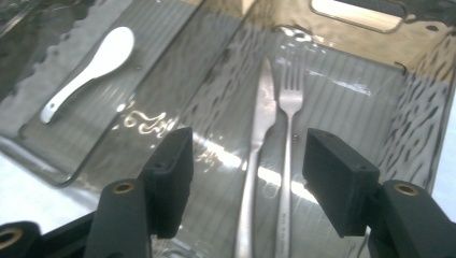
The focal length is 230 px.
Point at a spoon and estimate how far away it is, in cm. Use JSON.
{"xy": [113, 53], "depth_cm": 26.0}
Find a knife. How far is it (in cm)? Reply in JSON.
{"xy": [267, 104], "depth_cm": 23.8}
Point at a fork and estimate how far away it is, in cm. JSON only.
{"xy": [291, 87], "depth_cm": 24.5}
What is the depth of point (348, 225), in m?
0.072
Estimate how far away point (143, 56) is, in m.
0.276
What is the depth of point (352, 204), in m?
0.070
